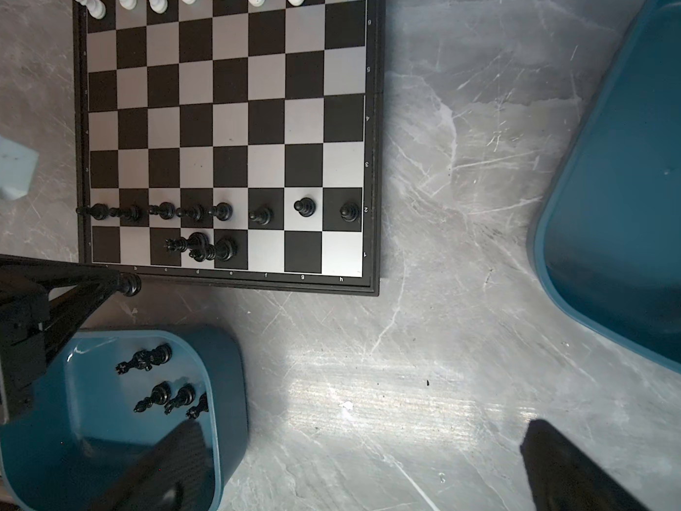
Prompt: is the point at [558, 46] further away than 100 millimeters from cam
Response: yep

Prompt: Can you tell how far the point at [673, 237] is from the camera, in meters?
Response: 0.23

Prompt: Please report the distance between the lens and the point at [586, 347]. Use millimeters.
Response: 256

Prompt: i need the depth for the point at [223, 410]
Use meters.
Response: 0.29

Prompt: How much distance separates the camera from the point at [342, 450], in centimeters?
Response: 32

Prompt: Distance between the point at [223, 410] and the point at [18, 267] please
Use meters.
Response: 0.17

